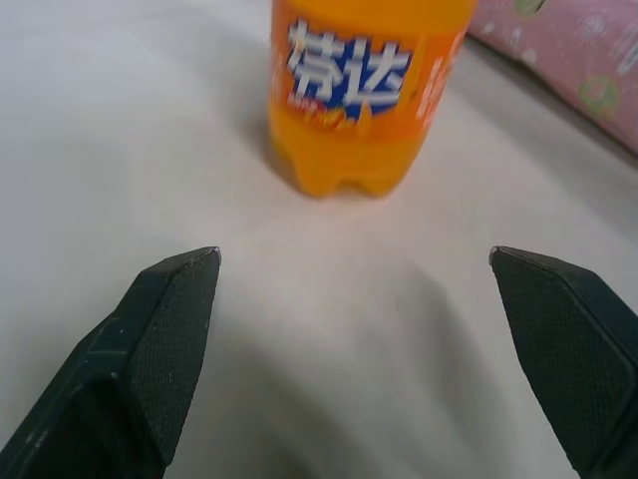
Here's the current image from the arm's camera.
pixel 452,36/pixel 351,215 farther from lens: pixel 351,215
pixel 512,310/pixel 588,230 farther from lens: pixel 588,230
pixel 371,235/pixel 588,70 farther from lens: pixel 588,70
pixel 494,140 depth: 19 centimeters
pixel 494,140 / pixel 512,310 distance: 13 centimeters
